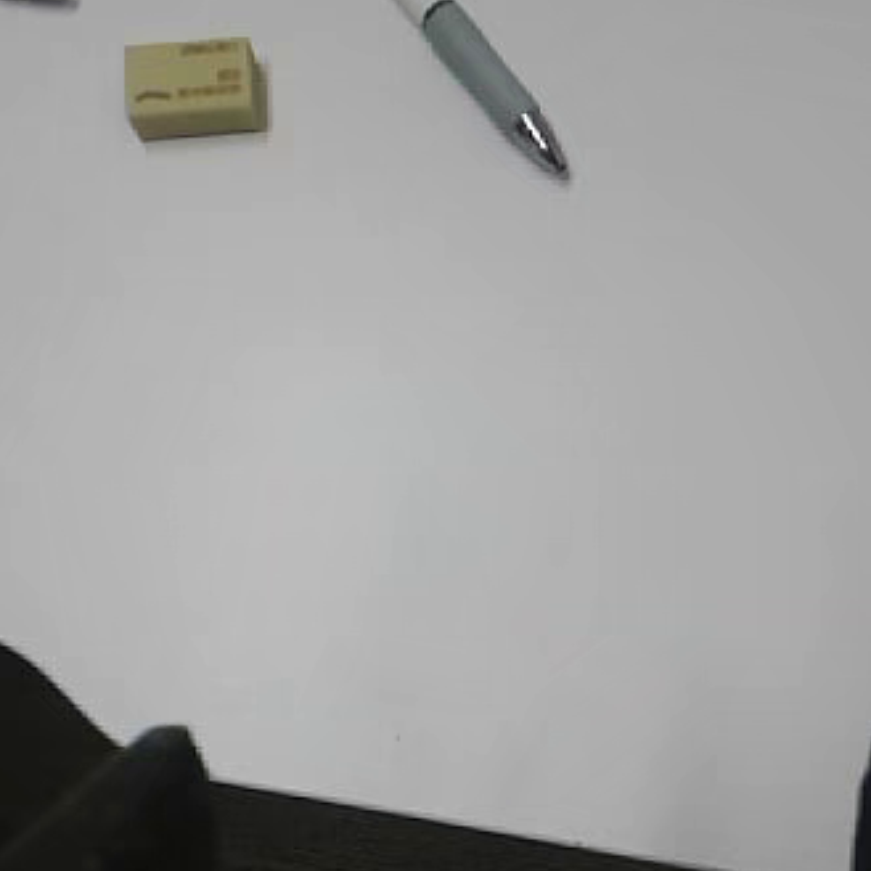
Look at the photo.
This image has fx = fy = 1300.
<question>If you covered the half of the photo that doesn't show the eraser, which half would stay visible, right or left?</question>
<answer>left</answer>
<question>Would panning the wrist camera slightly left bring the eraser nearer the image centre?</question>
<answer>yes</answer>
